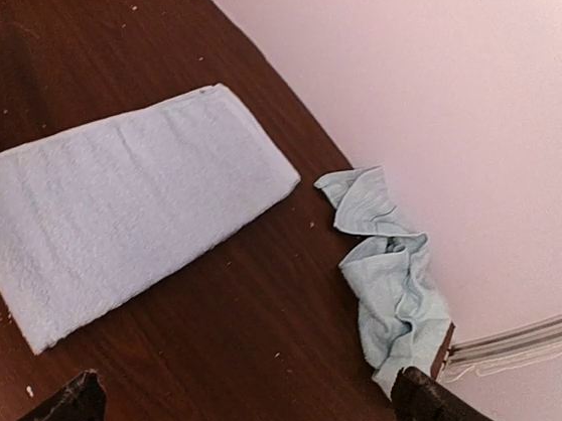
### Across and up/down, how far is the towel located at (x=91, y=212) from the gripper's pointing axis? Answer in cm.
Go 13.7 cm to the left and 2.5 cm down.

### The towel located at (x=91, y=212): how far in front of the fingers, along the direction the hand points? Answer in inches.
Estimated 7.6 in.

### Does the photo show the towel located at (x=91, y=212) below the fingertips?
No.

